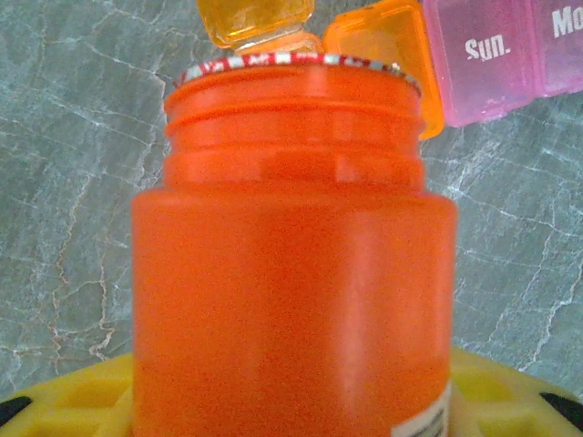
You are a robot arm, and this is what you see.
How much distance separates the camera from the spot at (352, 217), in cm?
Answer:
Maybe 4.8 centimetres.
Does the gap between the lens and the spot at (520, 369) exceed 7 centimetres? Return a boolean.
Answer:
true
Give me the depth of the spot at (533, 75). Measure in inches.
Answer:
That's 4.1 inches.
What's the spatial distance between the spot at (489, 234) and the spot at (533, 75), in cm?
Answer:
They're about 6.0 centimetres apart.
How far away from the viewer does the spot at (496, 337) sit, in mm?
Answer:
It's roughly 150 millimetres from the lens.
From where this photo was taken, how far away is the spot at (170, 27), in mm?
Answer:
It's 115 millimetres away.
